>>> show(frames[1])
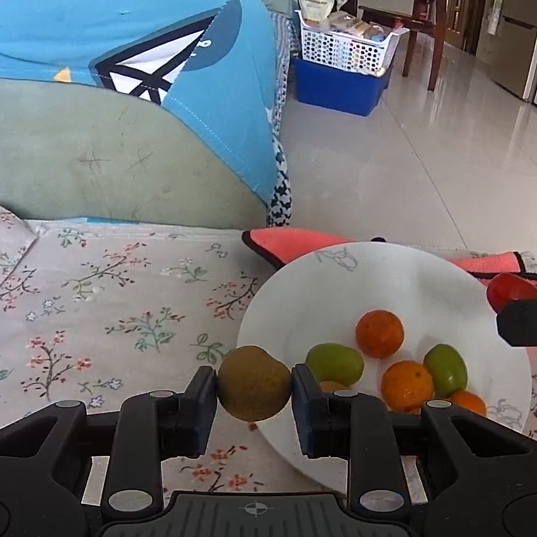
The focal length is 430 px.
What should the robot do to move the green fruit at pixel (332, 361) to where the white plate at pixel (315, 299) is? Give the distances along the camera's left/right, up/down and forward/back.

Left: 2 mm; up: 33 mm; forward: 61 mm

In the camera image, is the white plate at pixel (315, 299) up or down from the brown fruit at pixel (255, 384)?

Up

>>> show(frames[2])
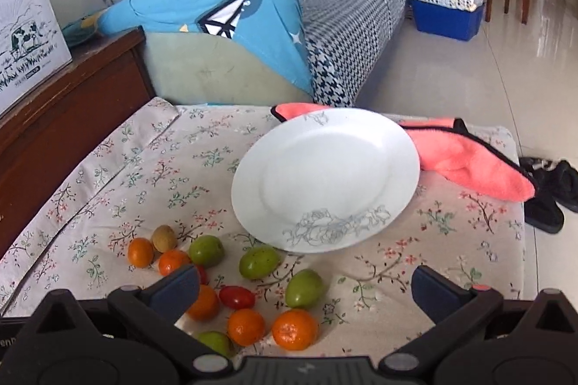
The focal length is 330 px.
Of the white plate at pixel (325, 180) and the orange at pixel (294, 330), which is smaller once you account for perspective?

The orange

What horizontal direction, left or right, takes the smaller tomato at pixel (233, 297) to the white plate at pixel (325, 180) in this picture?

Right

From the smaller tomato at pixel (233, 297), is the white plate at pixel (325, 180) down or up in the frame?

Up

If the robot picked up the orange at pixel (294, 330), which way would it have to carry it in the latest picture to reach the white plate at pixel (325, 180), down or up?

Up

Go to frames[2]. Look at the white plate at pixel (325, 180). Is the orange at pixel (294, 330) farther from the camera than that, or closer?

Closer

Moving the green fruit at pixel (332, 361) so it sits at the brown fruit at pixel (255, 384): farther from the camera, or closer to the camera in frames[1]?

Closer

